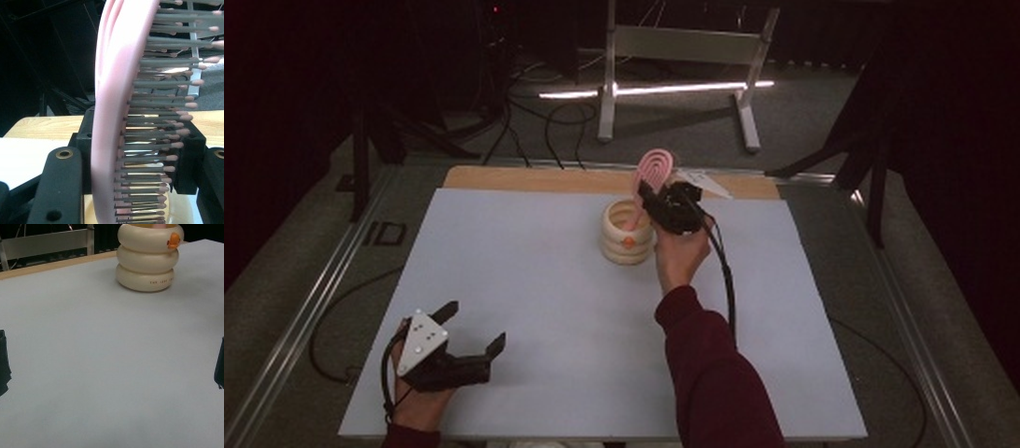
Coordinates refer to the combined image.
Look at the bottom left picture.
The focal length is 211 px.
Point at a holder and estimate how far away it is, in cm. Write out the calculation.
Location: (148, 256)
Opposite edges: (116, 253), (177, 257)
Size in pixels = sqrt((177 - 116)**2 + (257 - 253)**2) = 61 px
True size ~ 9.7 cm
Distance from the camera = focal length * true size / size in pixels = 211 * 9.7 / 61 = 33.6 cm
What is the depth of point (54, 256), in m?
2.057
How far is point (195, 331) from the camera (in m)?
0.272
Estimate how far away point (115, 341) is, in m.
0.255
